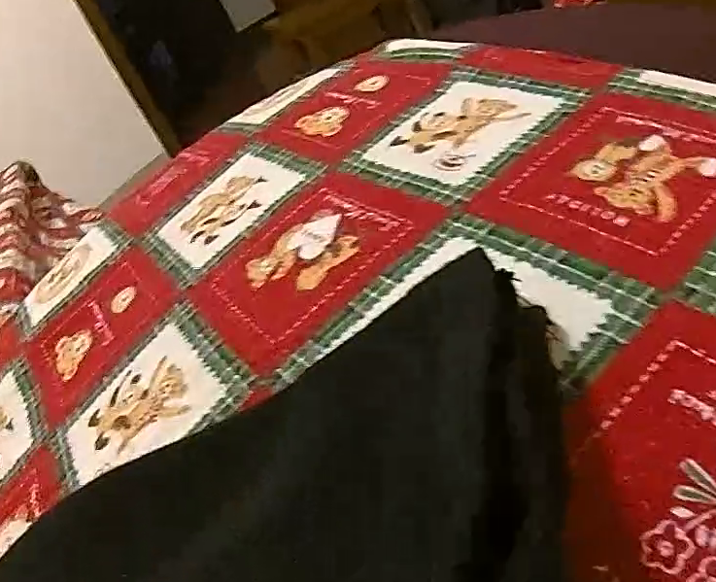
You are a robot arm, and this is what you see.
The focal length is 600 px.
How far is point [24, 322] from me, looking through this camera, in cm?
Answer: 37.9 centimeters
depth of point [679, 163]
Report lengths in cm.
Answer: 20.2 centimeters
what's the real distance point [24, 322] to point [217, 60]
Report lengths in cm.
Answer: 353.8 centimeters
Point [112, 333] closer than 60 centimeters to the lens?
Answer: yes
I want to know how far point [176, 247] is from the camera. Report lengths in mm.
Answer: 345 millimeters
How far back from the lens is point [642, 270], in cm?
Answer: 17.2 centimeters
